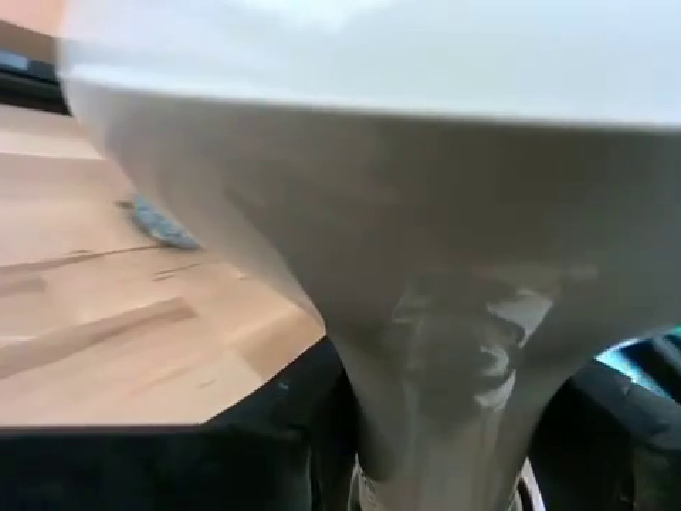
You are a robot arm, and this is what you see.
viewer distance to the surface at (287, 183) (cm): 5
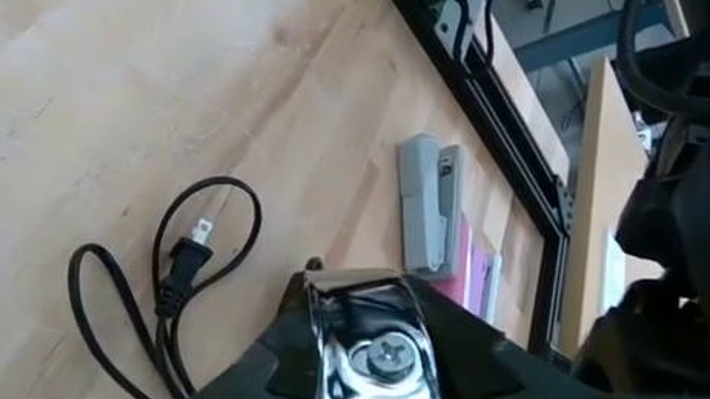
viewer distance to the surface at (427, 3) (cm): 48
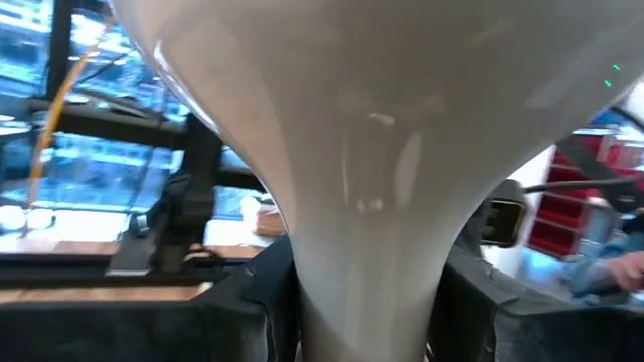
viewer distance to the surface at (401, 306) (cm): 7
